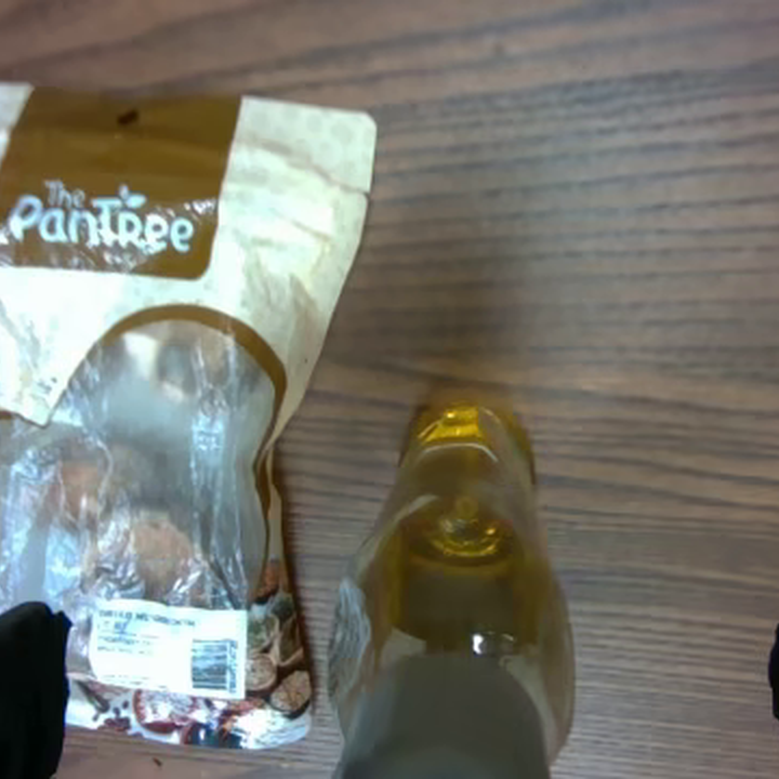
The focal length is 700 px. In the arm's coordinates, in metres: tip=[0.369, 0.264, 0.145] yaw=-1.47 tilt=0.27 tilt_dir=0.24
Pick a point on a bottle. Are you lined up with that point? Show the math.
Bottle: at (451, 648)
Going straight down, the gripper lands at: (436, 629)
Error right in the picture ~ 0.003 m
Error up in the picture ~ -0.003 m
Picture right, in the arm's axes = (cos(yaw), sin(yaw)) = (cos(-1.47), sin(-1.47)) = (0.101, -0.995)
Picture up, in the arm's axes = (-sin(yaw), cos(yaw)) = (0.995, 0.101)
Move = error right * picture right + error up * picture up = 0.003 * (0.101, -0.995) + (-0.003) * (0.995, 0.101) = (-0.003, -0.003) m
New position = tip + move = (0.369, 0.264) + (-0.003, -0.003) = (0.366, 0.261) m
Length of the move = sqrt((-0.003)**2 + (-0.003)**2) = 0.004 m
Lined up (within 0.02 m)? 0.004 < 0.02, so yes
